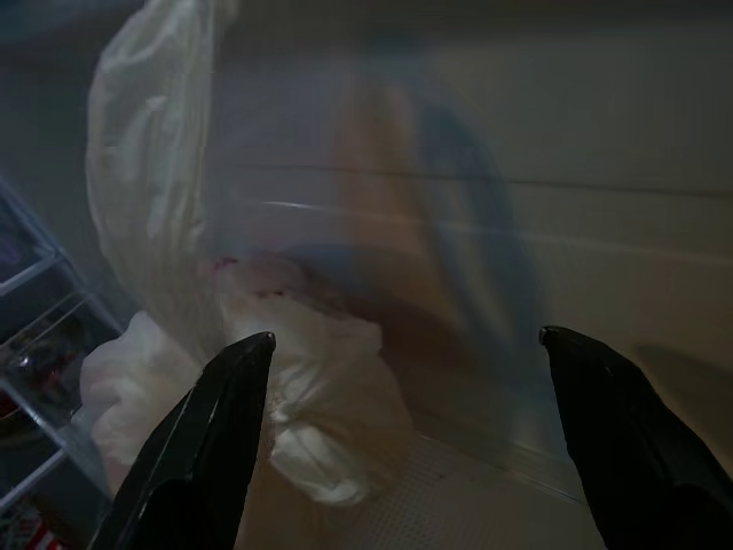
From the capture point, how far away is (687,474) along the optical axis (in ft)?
0.215

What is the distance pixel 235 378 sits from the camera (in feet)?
0.286

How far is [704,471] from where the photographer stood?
6.6cm

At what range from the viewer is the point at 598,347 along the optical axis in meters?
0.090

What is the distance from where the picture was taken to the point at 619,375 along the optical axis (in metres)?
0.082

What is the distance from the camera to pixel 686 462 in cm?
6.7

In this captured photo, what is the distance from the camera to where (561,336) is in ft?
0.328

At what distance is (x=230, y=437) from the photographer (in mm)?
78

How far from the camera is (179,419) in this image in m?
0.078
